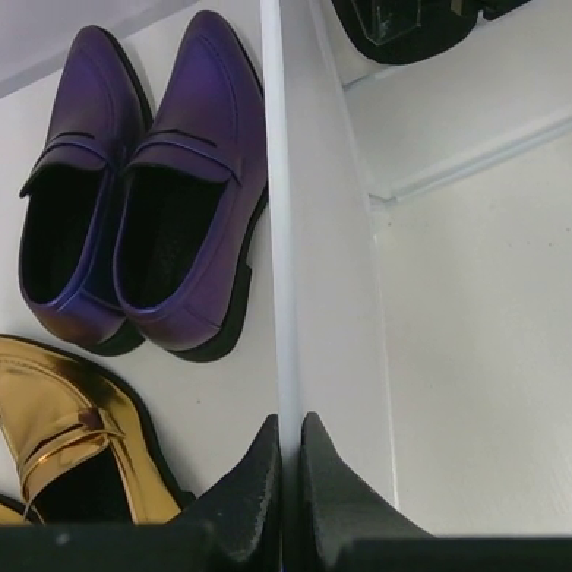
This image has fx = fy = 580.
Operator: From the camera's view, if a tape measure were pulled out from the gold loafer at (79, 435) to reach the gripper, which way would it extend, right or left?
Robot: right
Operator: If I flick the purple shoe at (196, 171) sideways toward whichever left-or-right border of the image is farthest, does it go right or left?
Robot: right
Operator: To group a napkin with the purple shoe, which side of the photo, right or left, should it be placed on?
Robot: left
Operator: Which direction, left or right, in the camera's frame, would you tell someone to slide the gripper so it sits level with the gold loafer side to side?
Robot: left
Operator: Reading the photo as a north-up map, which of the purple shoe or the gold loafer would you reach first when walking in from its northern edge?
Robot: the purple shoe
